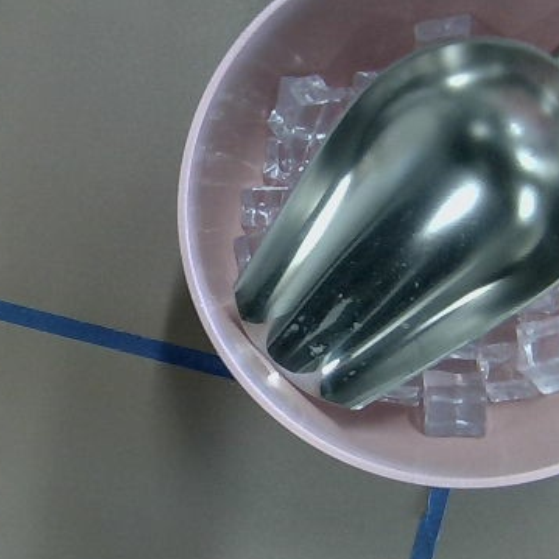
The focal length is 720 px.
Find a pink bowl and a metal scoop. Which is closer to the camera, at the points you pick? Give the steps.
Pink bowl: pixel (343, 22), depth ≈ 29.9 cm
Metal scoop: pixel (453, 193), depth ≈ 26.2 cm
Depths: 26.2 < 29.9
Answer: metal scoop
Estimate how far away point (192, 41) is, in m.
0.363
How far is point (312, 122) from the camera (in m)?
0.315
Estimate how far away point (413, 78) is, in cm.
25.9
